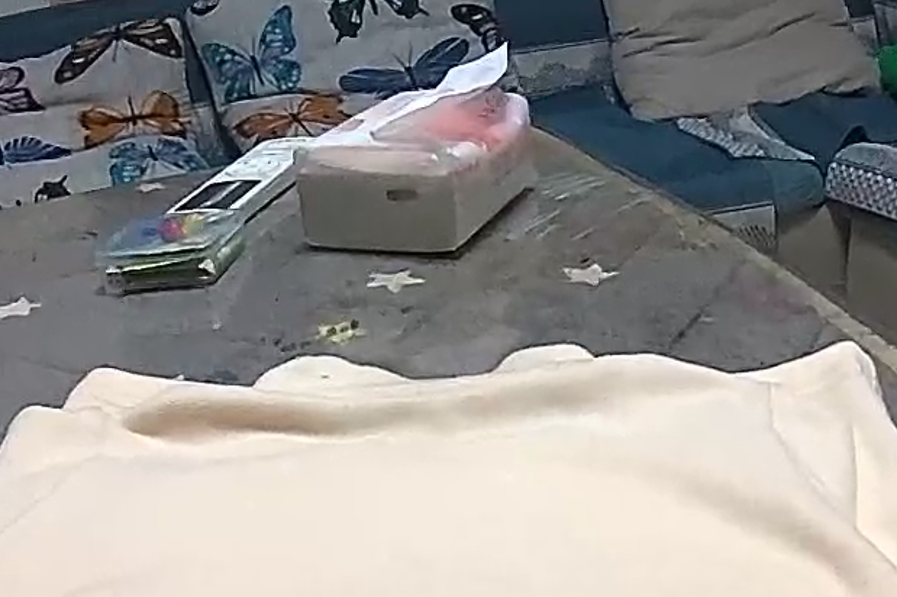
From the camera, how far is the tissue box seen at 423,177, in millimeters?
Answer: 507 mm
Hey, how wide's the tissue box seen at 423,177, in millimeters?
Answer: 68 mm
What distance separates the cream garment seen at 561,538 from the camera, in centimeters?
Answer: 25.8 cm
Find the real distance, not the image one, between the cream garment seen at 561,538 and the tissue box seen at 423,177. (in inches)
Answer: 11.2 in
